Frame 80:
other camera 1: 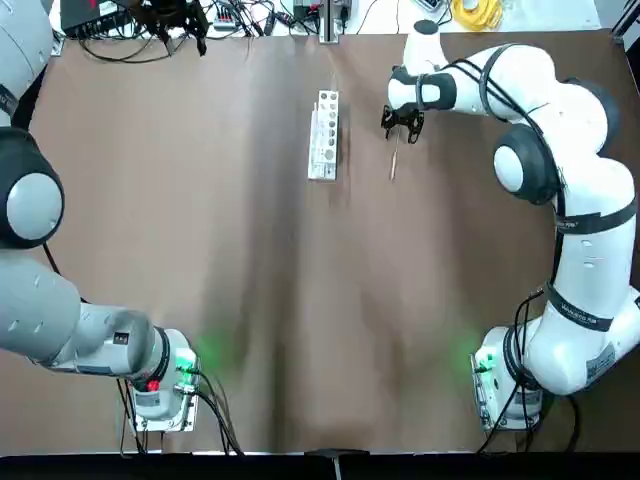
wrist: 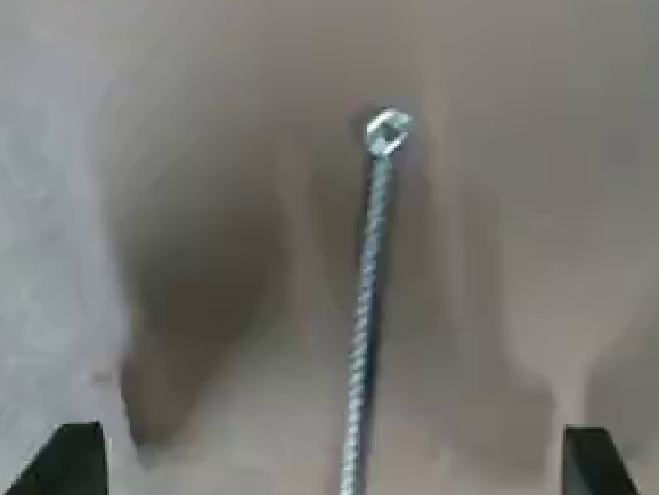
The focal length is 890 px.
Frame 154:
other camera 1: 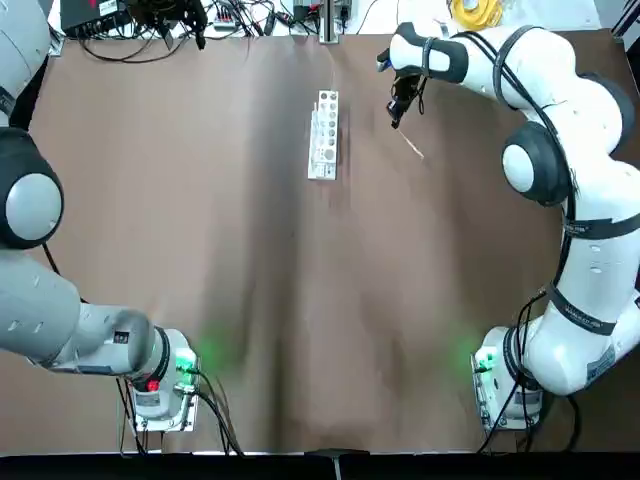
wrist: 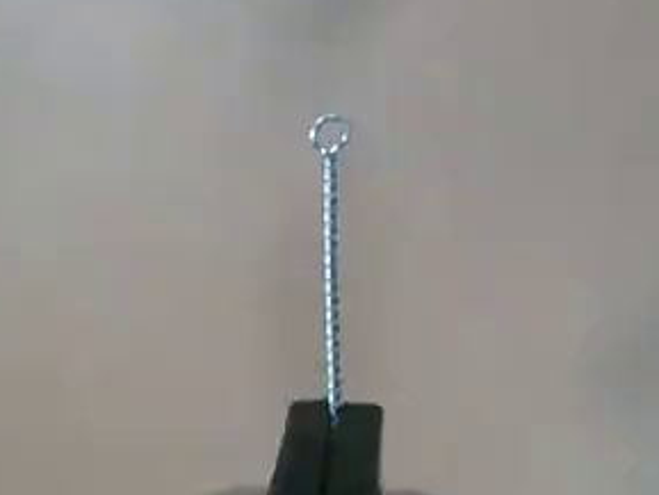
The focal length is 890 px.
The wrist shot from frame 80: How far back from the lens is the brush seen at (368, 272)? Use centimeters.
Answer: 14.9 cm
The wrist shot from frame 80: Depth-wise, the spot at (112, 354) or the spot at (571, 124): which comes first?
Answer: The spot at (571, 124)
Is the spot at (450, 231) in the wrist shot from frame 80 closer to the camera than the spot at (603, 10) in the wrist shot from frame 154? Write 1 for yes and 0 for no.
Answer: 1
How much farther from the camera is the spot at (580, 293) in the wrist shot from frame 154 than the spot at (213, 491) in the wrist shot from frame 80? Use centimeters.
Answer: 5.5 cm
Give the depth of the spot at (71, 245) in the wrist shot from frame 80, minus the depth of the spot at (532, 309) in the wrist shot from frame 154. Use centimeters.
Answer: -7.5 cm
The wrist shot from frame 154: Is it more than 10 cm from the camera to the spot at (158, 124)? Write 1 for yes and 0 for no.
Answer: 1
